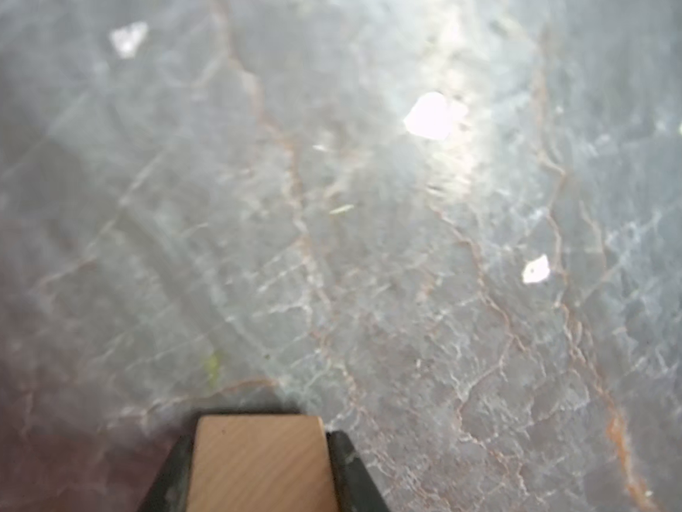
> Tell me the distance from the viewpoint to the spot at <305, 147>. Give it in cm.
8 centimeters.
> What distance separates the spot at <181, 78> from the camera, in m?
0.07 meters.
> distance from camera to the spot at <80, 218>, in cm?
7 centimeters.
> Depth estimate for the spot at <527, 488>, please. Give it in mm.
146 millimeters.
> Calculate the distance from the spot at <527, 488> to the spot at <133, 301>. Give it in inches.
5 inches.
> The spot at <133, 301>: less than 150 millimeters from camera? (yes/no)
Yes.
